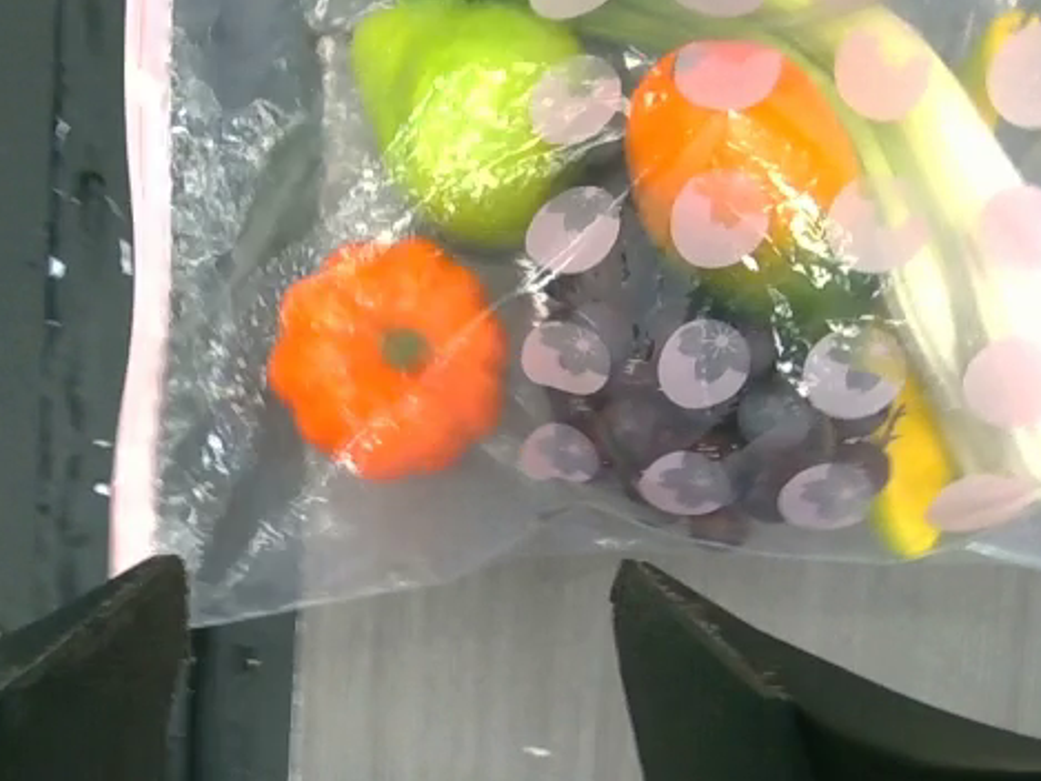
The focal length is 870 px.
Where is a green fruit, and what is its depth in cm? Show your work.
Location: (449, 74)
Edges: (446, 229), (472, 2)
Size in pixels = √((472 - 446)² + (229 - 2)²) = 228 px
Actual size ≈ 7.2 cm
Depth = focal length × actual size / size in pixels = 870 × 7.2 / 228 = 27.5 cm
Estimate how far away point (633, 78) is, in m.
0.238
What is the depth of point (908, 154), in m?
0.230
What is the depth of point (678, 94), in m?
0.229
